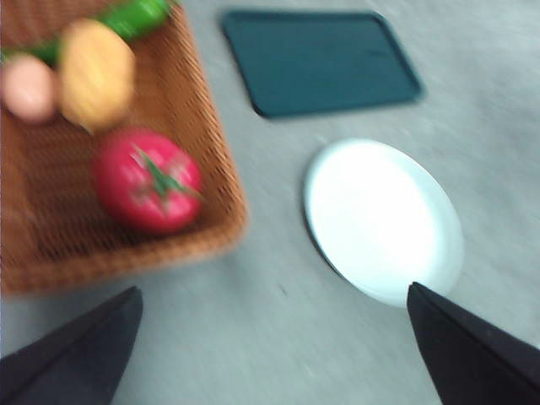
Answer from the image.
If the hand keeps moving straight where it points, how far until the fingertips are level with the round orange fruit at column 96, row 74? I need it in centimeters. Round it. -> That'd be 23 cm.
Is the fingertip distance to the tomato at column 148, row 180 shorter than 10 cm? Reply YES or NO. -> NO
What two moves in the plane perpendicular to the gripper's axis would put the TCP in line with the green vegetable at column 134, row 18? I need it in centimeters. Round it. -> In the end effector's frame, pointing the fingers straight at the green vegetable at column 134, row 18 calls for a shift of 14 cm to the left and 11 cm up.
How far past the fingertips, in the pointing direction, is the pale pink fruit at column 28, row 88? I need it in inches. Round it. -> 9 in more.
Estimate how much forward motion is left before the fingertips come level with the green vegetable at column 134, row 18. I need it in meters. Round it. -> Looks like 0.31 m.
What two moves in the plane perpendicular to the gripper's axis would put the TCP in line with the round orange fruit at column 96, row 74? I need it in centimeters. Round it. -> The gripper should go 15 cm to the left and 6 cm up.
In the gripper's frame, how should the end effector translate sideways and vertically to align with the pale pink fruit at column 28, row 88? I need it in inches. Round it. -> To line the gripper up with the pale pink fruit at column 28, row 88 in its own frame, it should move 8 in to the left and 2 in up.
